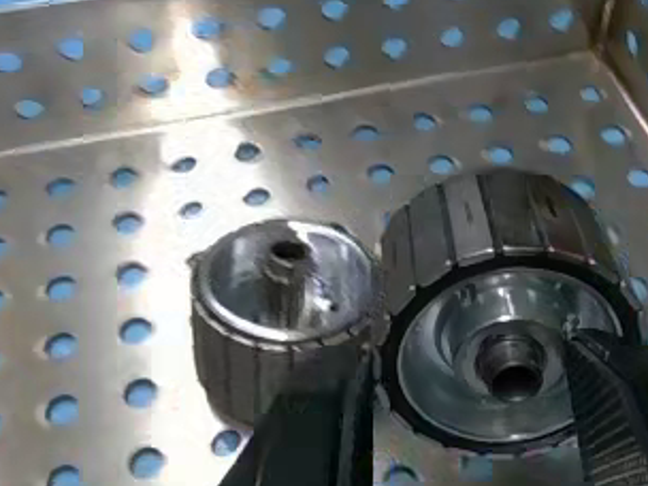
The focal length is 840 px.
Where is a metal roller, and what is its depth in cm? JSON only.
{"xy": [497, 258], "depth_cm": 10.9}
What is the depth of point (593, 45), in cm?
22.8
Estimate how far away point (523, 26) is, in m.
0.218
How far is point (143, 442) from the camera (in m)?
0.157
